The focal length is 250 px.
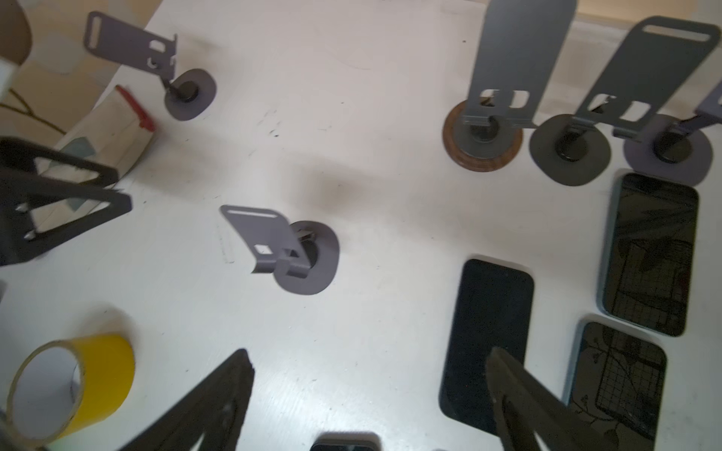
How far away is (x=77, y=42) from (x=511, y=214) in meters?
0.715

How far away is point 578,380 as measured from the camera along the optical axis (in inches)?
9.28

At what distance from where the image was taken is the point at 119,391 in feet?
0.931

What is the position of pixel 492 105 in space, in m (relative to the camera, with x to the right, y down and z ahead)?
(0.121, -0.105, 0.249)

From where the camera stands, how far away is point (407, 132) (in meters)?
0.329

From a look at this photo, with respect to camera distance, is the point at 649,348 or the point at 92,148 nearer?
the point at 649,348

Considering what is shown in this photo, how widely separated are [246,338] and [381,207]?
0.697 ft

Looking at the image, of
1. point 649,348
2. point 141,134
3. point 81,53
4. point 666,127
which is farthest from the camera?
point 81,53

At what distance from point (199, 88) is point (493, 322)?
0.501 m

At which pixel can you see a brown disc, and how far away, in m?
(453,154), 0.308 m

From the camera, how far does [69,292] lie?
0.335 meters

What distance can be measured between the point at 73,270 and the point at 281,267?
326 millimetres

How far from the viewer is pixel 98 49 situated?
28.9cm

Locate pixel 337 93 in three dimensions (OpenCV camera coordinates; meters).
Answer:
(-0.044, -0.167, 0.356)

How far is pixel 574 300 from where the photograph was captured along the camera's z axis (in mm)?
260

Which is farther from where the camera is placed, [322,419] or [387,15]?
[387,15]

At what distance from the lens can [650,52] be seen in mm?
200

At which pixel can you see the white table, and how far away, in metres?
(371, 164), 0.324 metres

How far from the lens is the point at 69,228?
216 mm
